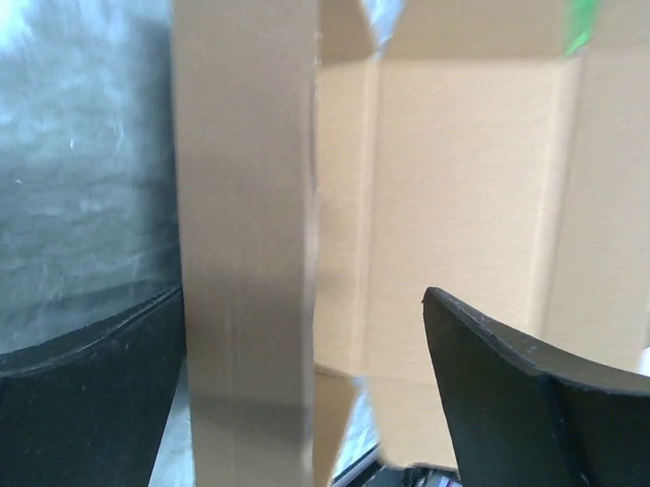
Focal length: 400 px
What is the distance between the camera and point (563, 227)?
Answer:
174 millimeters
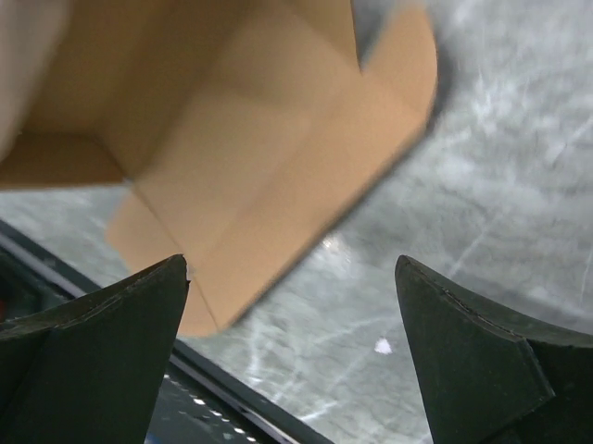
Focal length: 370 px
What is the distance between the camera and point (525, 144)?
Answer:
162 millimeters
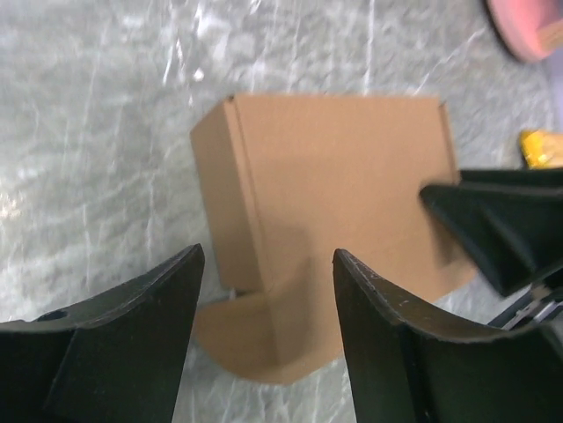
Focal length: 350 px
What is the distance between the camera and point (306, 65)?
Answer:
253 millimeters
